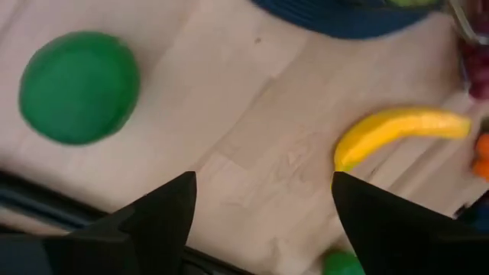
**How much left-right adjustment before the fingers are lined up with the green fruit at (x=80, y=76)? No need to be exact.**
Close to 4 inches left.

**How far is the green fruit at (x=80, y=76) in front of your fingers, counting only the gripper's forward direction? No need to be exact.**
The green fruit at (x=80, y=76): 2 inches.

